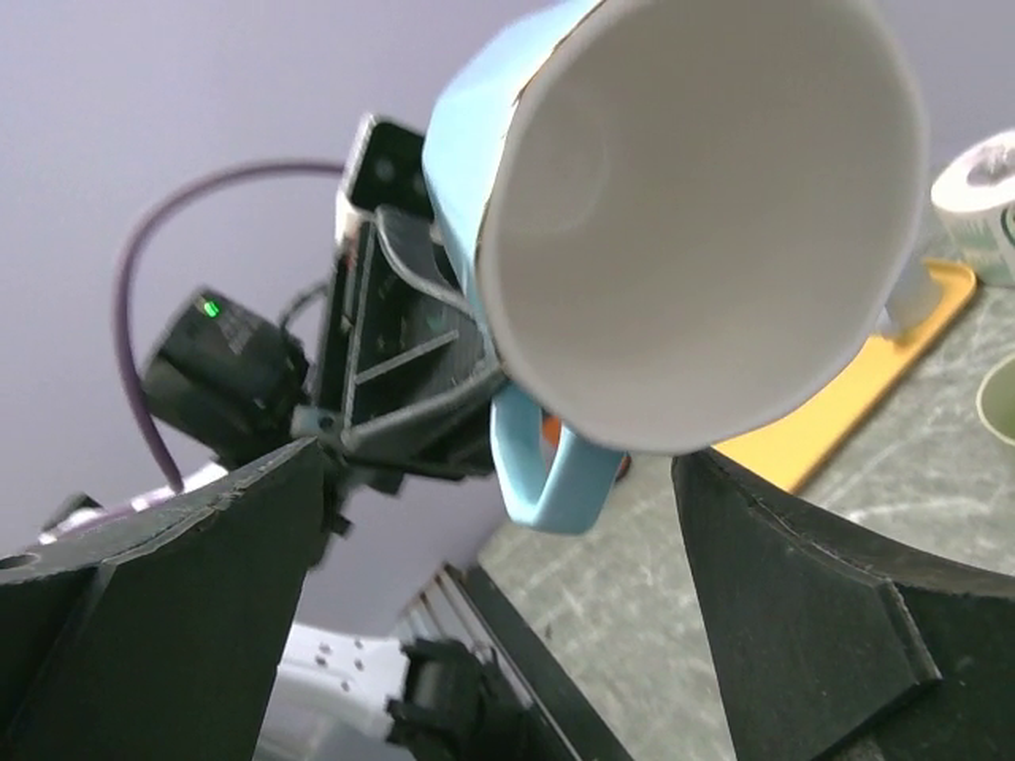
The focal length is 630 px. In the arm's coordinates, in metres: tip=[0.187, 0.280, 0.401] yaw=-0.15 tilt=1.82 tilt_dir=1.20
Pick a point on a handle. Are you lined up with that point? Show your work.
Handle: pixel (562, 500)
Where the gripper would land, going straight down: (520, 475)
Offset right in the image: about 0.012 m
Offset up in the image: about -0.016 m
Image right, in the arm's axes = (cos(yaw), sin(yaw)) = (cos(-0.15), sin(-0.15)) = (0.989, -0.149)
Image up, in the arm's axes = (-sin(yaw), cos(yaw)) = (0.149, 0.989)
Move = offset right * image right + offset up * image up = 0.012 * (0.989, -0.149) + (-0.016) * (0.149, 0.989) = (0.009, -0.018) m
Target = tip + move = (0.187, 0.280) + (0.009, -0.018) = (0.196, 0.262) m
Distance to move = sqrt(0.009^2 + (-0.018)^2) = 0.02012 m
Lined up (within 0.02 m)? 0.02012 >= 0.02, so no
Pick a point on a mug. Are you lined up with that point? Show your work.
Mug: pixel (717, 194)
Where the gripper would land, going straight down: (520, 475)
Offset right in the image: about 0.073 m
Offset up in the image: about -0.004 m
Image right, in the arm's axes = (cos(yaw), sin(yaw)) = (cos(-0.15), sin(-0.15)) = (0.989, -0.149)
Image up, in the arm's axes = (-sin(yaw), cos(yaw)) = (0.149, 0.989)
Move = offset right * image right + offset up * image up = 0.073 * (0.989, -0.149) + (-0.004) * (0.149, 0.989) = (0.072, -0.015) m
Target = tip + move = (0.187, 0.280) + (0.072, -0.015) = (0.259, 0.265) m
Distance to move = sqrt(0.072^2 + (-0.015)^2) = 0.074 m
Lined up (within 0.02 m)? 0.074 >= 0.02, so no
